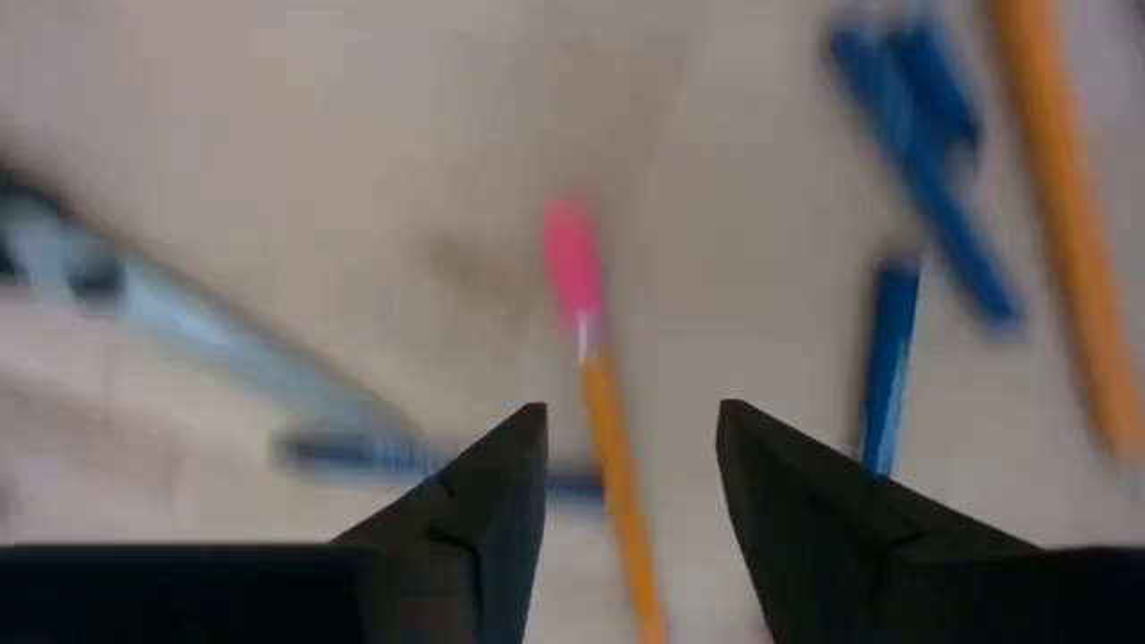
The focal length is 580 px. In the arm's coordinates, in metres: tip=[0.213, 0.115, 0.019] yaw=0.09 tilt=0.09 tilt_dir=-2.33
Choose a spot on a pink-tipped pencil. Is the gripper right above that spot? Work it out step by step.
Pink-tipped pencil: at (600, 403)
Where the gripper would land: (628, 348)
Offset right in the image ~ -0.006 m
Offset up in the image ~ -0.014 m
Image right, in the arm's axes = (cos(yaw), sin(yaw)) = (cos(0.09), sin(0.09)) = (0.996, 0.090)
Image up, in the arm's axes = (-sin(yaw), cos(yaw)) = (-0.090, 0.996)
Move = offset right * image right + offset up * image up = -0.006 * (0.996, 0.090) + (-0.014) * (-0.090, 0.996) = (-0.005, -0.014) m
Target = tip + move = (0.213, 0.115) + (-0.005, -0.014) = (0.208, 0.101) m
Length of the move = sqrt((-0.005)**2 + (-0.014)**2) = 0.015 m
Lined up (within 0.02 m)? 0.015 < 0.02, so yes
